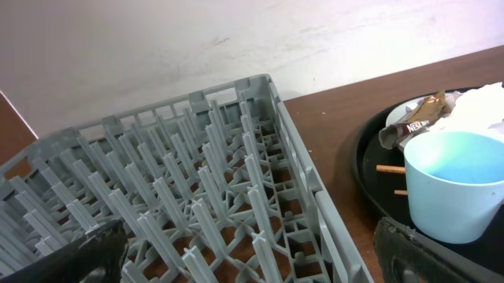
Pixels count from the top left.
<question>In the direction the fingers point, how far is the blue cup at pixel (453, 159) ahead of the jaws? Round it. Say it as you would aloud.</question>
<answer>Five inches</answer>
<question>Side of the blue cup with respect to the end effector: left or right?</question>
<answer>Right</answer>
